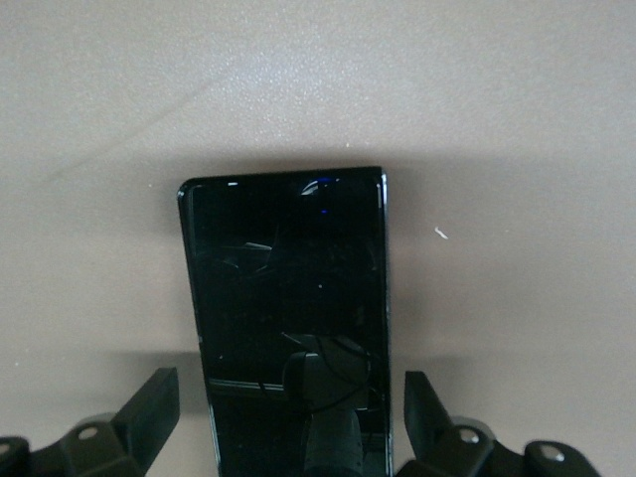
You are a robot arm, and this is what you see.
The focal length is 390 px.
What's the distance to the phone seen at 282,269 from the camera position? Tell me briefly.
Answer: Somewhere near 5.2 inches.
How far is the spot at 397,194 from where the picture was taken? Tell me briefly.
Answer: It's roughly 5.5 inches from the lens.
Depth of the spot at 232,382 from the viewer? Tell me briefly.
Answer: Around 5.7 inches.
The spot at 560,92 is how far from the camera? Tell me briefly.
Answer: Depth: 5.1 inches.
Is the spot at 69,56 less than 3 inches away from where the picture was taken? Write 1 for yes and 0 for no.
Answer: 0
